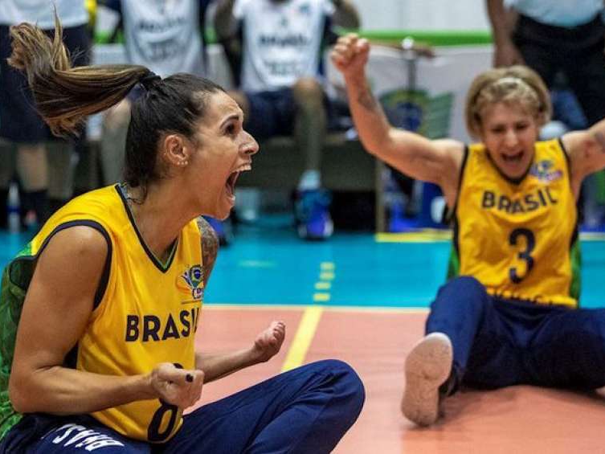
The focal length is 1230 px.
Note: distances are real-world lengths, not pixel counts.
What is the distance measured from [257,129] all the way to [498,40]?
1.83 metres

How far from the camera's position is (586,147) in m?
4.41

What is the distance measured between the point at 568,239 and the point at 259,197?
6.05 metres

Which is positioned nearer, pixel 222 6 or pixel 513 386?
pixel 513 386

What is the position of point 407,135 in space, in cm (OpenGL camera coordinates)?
(37, 33, -438)

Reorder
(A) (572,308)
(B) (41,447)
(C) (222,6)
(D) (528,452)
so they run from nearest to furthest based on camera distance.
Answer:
(B) (41,447) → (D) (528,452) → (A) (572,308) → (C) (222,6)

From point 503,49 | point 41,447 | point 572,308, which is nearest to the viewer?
point 41,447

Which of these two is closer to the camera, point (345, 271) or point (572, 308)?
point (572, 308)

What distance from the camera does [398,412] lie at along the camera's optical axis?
3.88 metres

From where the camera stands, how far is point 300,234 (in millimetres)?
8119

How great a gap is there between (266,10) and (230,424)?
228 inches

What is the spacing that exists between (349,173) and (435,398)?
5017 mm

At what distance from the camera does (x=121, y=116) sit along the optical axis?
7.49 metres

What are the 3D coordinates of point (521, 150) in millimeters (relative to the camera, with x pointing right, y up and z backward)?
(762, 266, -4306)

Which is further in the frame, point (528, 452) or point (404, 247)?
point (404, 247)

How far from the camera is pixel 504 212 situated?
14.2 feet

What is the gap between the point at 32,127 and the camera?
7247 millimetres

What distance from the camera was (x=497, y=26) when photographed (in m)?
6.83

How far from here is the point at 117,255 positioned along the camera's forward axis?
8.42 ft

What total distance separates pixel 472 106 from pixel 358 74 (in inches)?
19.4

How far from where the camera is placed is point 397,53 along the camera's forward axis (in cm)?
861

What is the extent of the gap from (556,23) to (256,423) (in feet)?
15.3

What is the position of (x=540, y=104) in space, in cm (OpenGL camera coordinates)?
(83, 43, -433)
